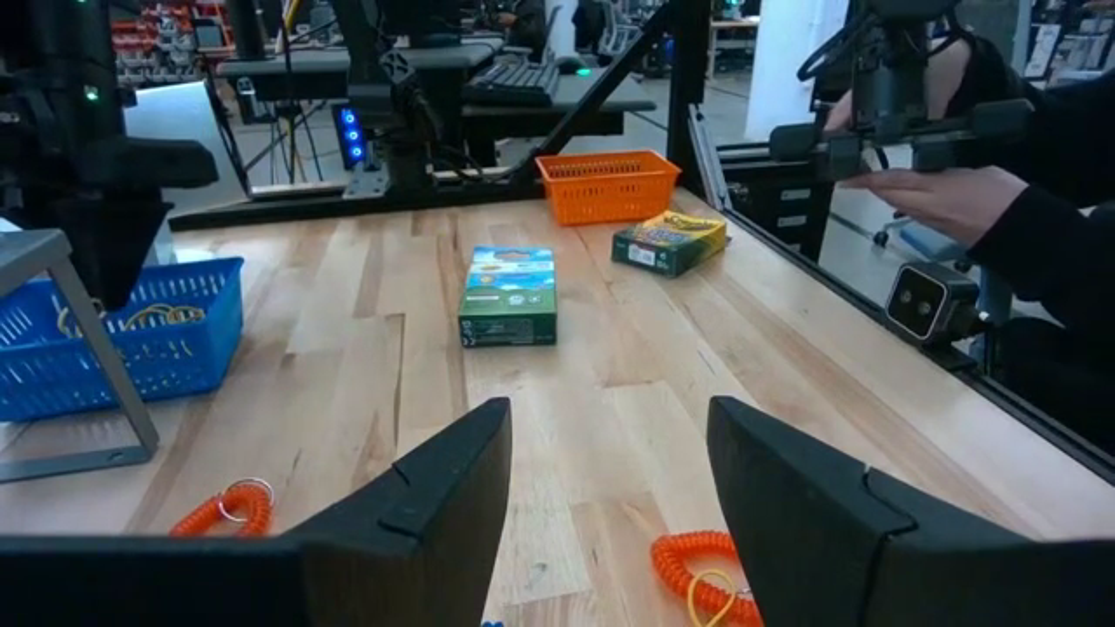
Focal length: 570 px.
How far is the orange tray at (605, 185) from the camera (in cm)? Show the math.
Physical span ≈ 15.0 cm
Opposite edges: (546, 191), (674, 184)
Apparent span = sqrt((674 - 546)^2 + (191 - 184)^2) = 128 px
Depth = focal length * physical span / apparent span = 570 * 15.0 / 128 = 66.8 cm
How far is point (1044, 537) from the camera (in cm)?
26.1
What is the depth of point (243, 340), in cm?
44.3
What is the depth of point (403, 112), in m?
0.66
